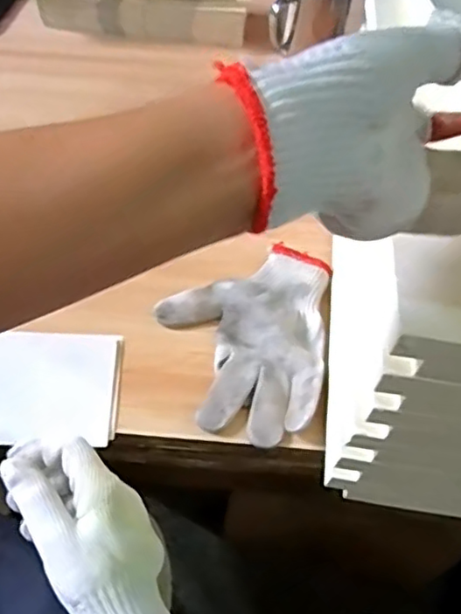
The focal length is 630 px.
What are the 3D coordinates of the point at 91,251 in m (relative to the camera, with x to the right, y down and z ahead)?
(-0.055, -0.021, 0.246)

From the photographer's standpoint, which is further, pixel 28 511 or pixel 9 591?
pixel 9 591

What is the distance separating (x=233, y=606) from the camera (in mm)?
1139

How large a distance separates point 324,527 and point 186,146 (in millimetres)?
946

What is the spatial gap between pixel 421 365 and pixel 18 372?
1.057 ft

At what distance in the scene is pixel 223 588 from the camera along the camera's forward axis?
116.6 cm

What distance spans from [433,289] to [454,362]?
0.041 m

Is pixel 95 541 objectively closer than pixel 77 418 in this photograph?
Yes

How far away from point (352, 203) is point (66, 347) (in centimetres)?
32.1

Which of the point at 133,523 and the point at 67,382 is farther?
the point at 67,382

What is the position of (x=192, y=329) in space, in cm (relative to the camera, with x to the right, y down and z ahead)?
(-3.5, 2.2, 55.2)

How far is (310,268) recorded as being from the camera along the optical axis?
584 mm

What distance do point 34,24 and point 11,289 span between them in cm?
70.5

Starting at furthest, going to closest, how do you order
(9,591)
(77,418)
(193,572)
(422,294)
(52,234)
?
(193,572), (9,591), (77,418), (422,294), (52,234)

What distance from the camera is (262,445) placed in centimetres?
48.7

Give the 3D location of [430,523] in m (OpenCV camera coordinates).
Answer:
(0.327, 0.359, 1.017)

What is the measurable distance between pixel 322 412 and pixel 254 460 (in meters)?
0.070

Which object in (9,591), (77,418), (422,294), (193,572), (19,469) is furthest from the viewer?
(193,572)

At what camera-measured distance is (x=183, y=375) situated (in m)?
0.525

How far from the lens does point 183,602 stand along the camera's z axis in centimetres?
116.1

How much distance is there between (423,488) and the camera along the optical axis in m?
0.436

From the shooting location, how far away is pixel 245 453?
49.4cm

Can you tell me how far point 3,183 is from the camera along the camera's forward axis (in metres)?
0.227
